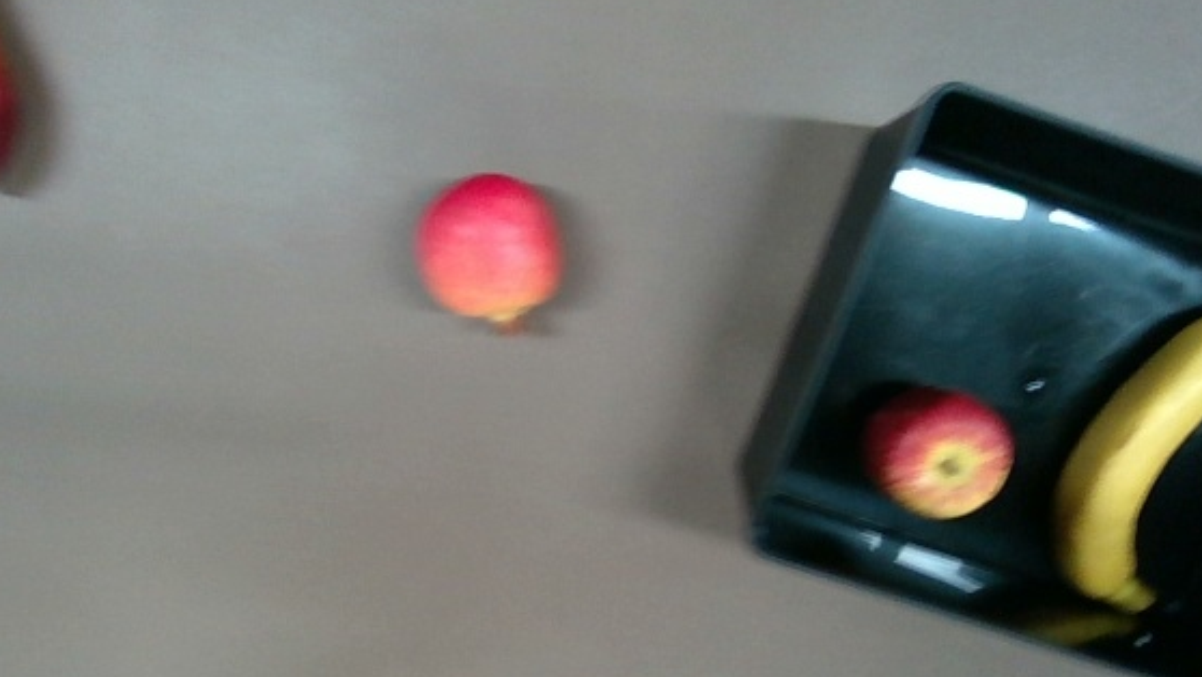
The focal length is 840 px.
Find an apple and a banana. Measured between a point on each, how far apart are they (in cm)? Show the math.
Apple: at (944, 451), depth ≈ 44.5 cm
Banana: at (1138, 466), depth ≈ 46.8 cm
Offset in the image plane ≈ 12.2 cm
Depth offset = 46.8 - 44.5 = 2.3 cm
Straight-line distance = √(offset in the image plane² + depth offset²) = √(12.2² + 2.3²) = 12.4 cm
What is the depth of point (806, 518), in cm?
52.6
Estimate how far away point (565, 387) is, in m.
0.516
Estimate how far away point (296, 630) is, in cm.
57.1
